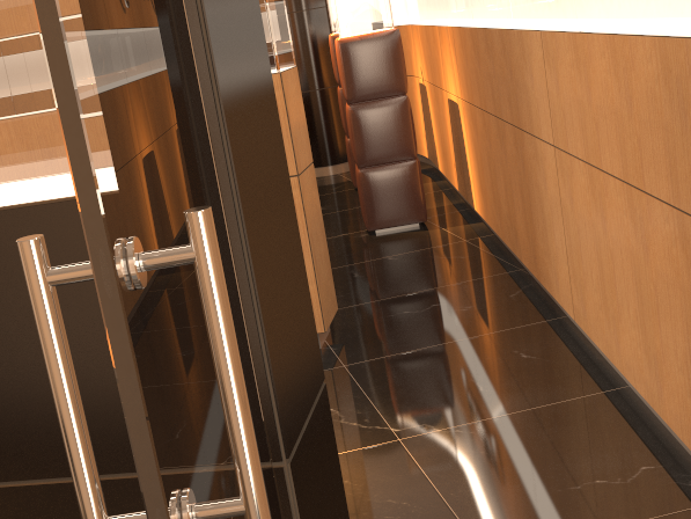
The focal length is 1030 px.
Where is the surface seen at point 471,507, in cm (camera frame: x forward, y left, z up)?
(349, -42, -83)

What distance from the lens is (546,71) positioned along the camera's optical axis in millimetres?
4573

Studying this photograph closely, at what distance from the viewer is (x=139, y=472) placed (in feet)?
2.84

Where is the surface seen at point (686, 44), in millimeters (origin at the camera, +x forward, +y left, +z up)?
(2851, -923, 583)

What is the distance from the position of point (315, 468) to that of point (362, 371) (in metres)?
2.98

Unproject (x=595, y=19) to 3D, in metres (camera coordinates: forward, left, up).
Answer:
(3.70, -0.88, 0.85)

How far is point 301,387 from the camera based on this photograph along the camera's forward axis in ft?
6.44

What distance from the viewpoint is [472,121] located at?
277 inches

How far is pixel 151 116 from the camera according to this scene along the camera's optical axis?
44.0 inches

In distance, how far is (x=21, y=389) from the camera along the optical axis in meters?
1.84

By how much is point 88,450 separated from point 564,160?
3.84 meters

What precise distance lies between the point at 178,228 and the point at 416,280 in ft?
17.3

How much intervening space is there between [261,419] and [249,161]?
0.45 meters

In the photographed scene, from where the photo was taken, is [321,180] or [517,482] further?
[321,180]

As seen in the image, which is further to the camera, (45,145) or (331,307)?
(331,307)

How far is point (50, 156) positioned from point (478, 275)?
478 cm

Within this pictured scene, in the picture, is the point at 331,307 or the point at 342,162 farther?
the point at 342,162

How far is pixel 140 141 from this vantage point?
1030 millimetres

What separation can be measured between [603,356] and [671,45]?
2.00 m

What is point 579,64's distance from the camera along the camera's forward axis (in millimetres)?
4010

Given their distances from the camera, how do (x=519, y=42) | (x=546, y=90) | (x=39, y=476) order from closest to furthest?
(x=39, y=476)
(x=546, y=90)
(x=519, y=42)

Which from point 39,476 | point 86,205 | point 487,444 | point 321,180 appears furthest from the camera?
point 321,180

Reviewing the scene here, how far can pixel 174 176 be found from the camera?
121 centimetres
